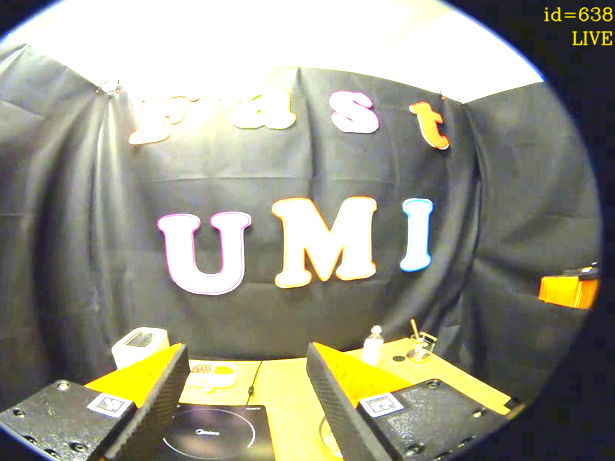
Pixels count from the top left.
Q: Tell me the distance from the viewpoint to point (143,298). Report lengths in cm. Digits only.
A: 64.8
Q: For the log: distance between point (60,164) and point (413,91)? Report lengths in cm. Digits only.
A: 149.9
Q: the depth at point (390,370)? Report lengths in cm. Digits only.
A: 61.9
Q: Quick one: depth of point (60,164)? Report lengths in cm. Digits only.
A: 43.5
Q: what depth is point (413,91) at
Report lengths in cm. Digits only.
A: 88.3
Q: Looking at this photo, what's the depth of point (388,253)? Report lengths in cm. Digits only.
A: 80.1
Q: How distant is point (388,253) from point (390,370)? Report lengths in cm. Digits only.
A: 45.1
